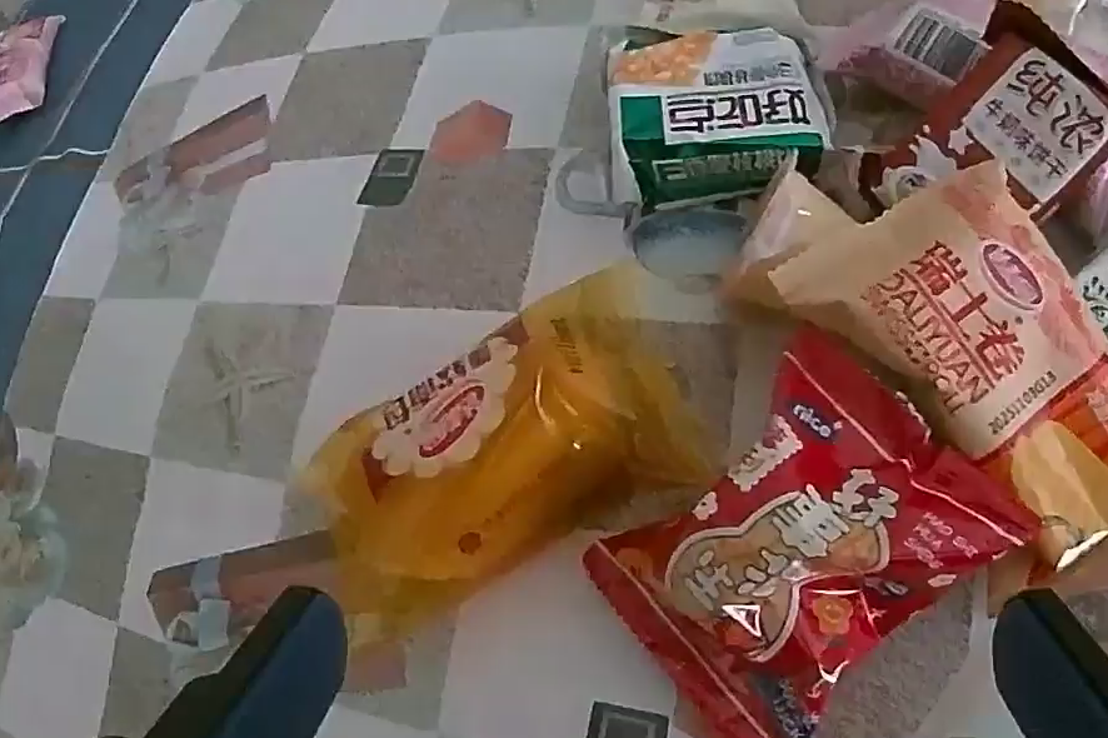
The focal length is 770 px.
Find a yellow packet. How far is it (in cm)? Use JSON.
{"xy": [505, 454], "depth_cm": 16.3}
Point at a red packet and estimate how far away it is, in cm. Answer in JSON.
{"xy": [793, 553], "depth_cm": 14.8}
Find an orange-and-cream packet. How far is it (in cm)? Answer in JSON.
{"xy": [982, 329], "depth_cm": 15.7}
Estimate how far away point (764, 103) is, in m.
0.210
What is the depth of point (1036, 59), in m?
0.170
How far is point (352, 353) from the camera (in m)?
0.229
